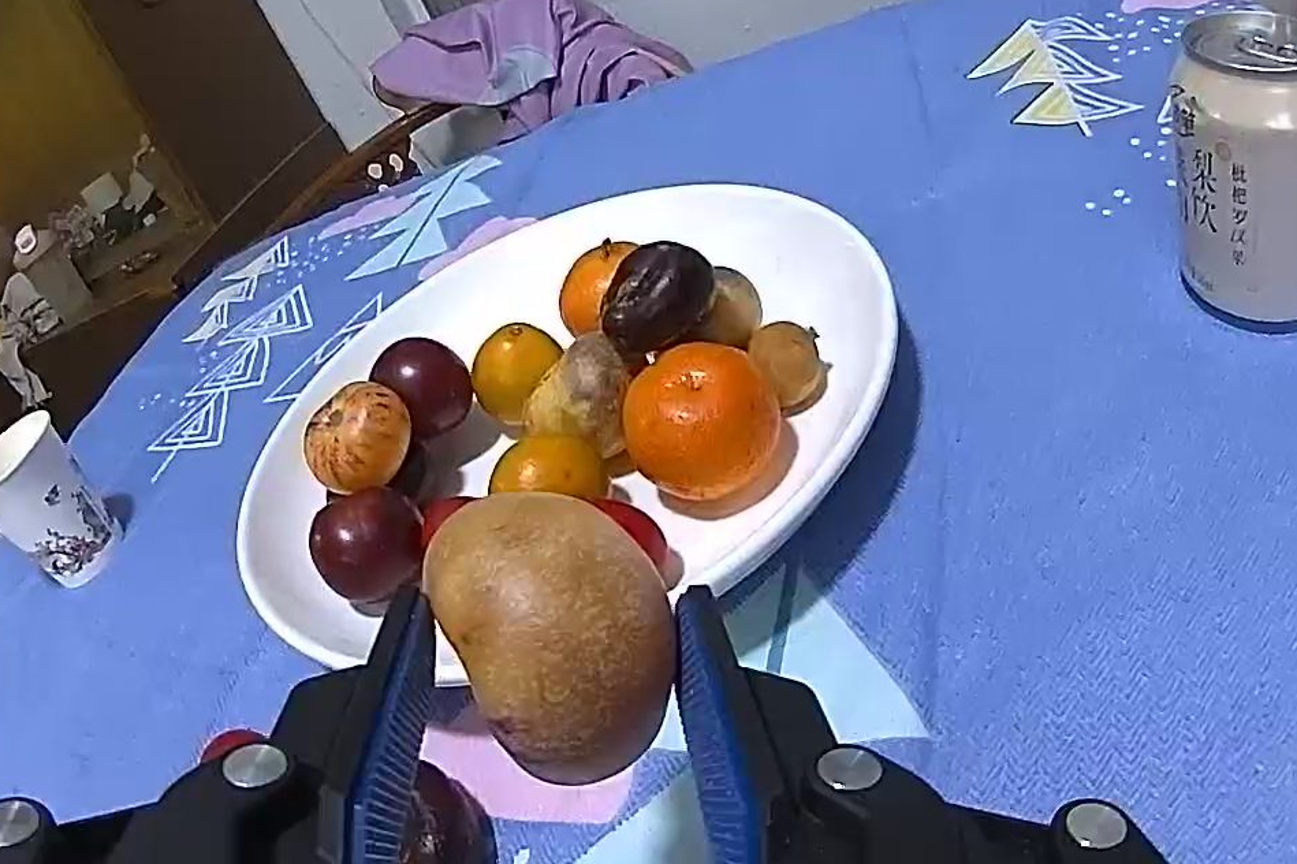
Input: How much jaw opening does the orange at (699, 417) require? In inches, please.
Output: 1.8 in wide.
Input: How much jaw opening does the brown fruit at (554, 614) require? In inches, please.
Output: 1.2 in wide.
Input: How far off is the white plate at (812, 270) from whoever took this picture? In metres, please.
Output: The camera is 0.303 m from the white plate at (812, 270).
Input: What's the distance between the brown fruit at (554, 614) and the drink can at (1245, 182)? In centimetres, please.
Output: Looks like 23.3 cm.
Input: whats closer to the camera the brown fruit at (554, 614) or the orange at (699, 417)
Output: The brown fruit.
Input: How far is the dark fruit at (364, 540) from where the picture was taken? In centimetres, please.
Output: Roughly 26.4 cm from the viewpoint.
